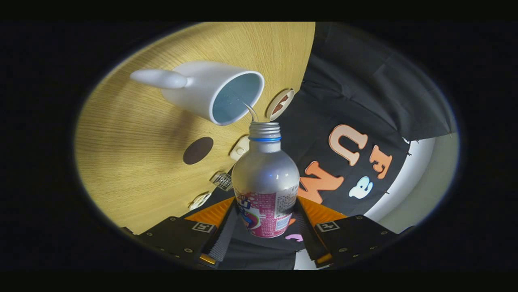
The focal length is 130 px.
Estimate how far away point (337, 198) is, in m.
0.697
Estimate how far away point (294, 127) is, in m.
0.808
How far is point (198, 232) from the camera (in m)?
0.061
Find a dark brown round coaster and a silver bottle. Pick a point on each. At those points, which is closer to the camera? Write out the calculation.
Dark brown round coaster: pixel (198, 150), depth ≈ 31.2 cm
Silver bottle: pixel (265, 178), depth ≈ 10.3 cm
Comparison: 10.3 < 31.2
Closer to the camera: silver bottle
